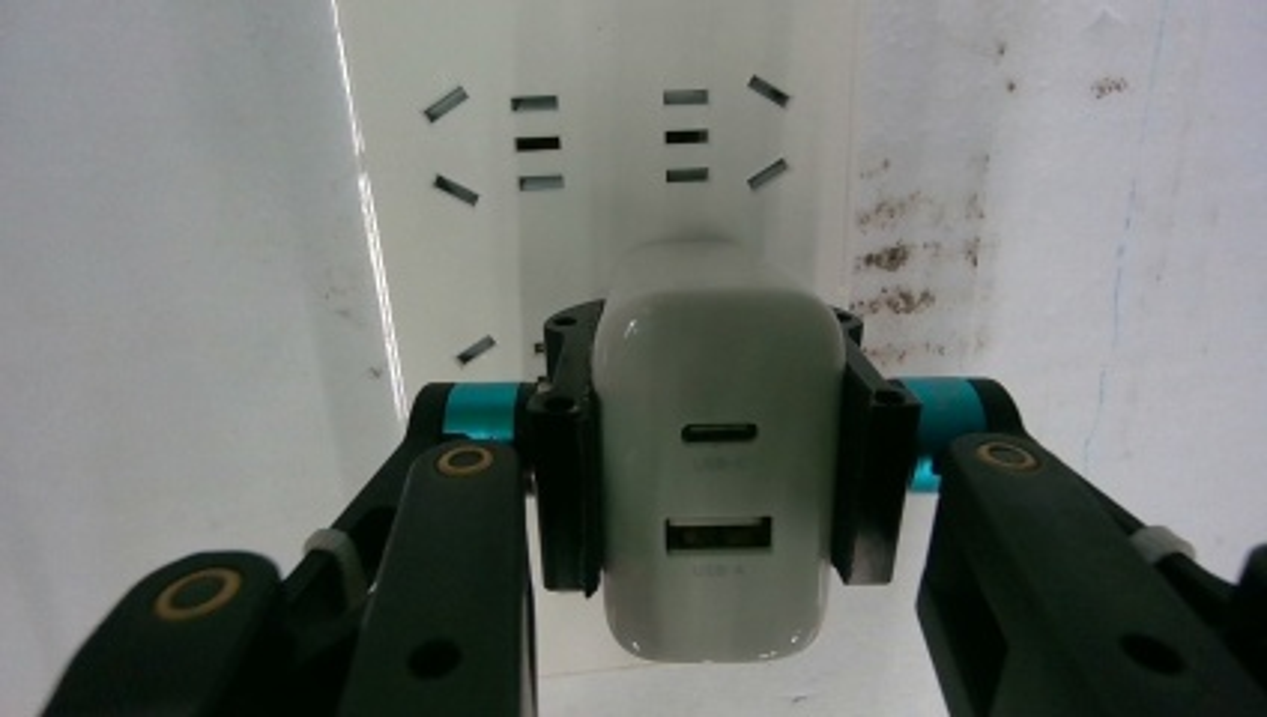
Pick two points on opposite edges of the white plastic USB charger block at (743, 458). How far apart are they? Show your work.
Physical size ~ 2.9 cm
Edges: (605, 458), (835, 458)
Apparent size = 835 - 605 = 230 px
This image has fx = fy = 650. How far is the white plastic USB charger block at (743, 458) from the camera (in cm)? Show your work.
Distance = focal length * physical size / apparent size = 650 * 2.9 / 230 = 8.2 cm
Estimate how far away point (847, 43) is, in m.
0.11
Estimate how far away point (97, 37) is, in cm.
12.1
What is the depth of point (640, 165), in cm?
11.1
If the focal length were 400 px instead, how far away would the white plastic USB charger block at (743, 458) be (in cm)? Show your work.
Distance = focal length * physical size / apparent size = 400 * 2.9 / 230 = 5.0 cm
